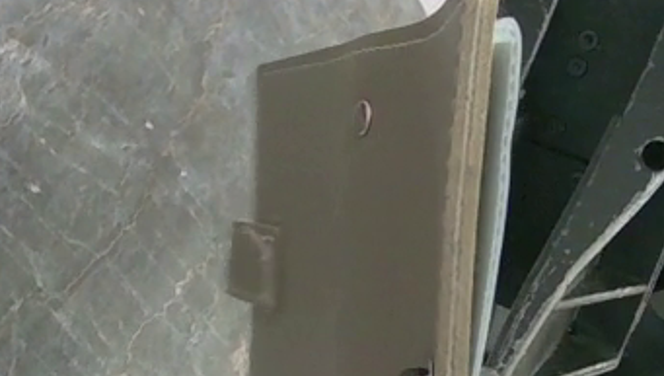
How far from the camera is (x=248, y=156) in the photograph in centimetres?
41.9

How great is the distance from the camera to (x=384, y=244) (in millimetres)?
152

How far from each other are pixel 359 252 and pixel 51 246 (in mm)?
172

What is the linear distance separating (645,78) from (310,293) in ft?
0.331

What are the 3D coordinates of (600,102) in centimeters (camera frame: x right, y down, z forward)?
(7.5, -2.4, 22.9)

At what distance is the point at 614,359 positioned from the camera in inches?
8.93

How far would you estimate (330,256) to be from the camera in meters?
0.174

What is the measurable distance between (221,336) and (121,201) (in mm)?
66

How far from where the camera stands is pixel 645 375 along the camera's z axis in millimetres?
438

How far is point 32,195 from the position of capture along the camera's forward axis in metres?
0.305

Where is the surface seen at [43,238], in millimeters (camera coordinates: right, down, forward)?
(-95, 18, 301)

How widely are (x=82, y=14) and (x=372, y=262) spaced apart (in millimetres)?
245

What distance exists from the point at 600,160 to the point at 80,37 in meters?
0.229

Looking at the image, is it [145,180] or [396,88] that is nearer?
[396,88]

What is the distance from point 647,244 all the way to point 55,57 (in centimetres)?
22.9

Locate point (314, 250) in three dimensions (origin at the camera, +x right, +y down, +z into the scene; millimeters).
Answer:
(-3, 13, 181)

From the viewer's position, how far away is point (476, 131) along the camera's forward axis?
108mm

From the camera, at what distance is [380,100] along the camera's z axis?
0.501ft

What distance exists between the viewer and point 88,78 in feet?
1.150
